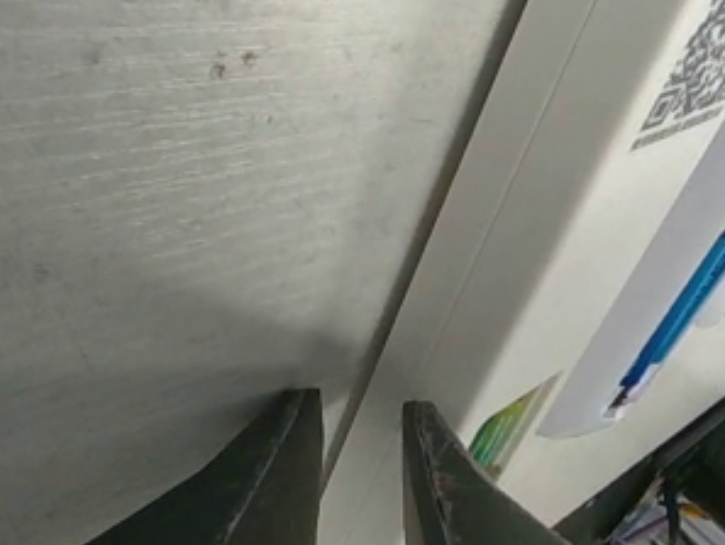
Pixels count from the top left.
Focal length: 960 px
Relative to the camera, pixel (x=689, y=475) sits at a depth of fifty-six centimetres.
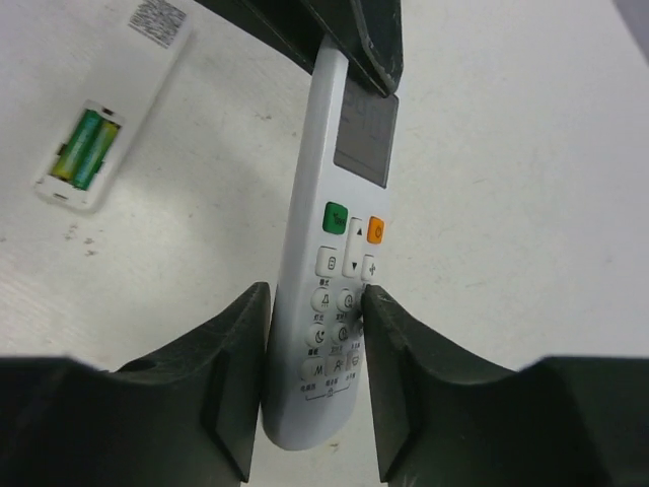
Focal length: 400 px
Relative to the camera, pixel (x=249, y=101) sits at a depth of twenty-nine centimetres.
